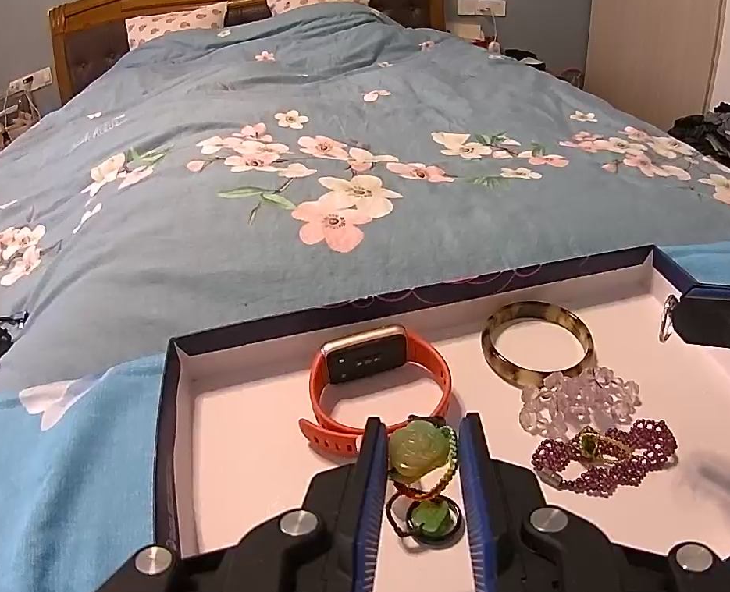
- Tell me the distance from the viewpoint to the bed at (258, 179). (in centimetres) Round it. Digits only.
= 54
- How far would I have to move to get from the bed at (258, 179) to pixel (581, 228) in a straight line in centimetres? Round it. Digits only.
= 37
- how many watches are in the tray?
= one
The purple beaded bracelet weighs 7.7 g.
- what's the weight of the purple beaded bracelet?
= 7.7 g
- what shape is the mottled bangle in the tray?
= round ring
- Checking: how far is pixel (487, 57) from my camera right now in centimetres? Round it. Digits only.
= 132
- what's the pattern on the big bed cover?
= It has pink and cream flowers with some green leaves on a grey-blue background.
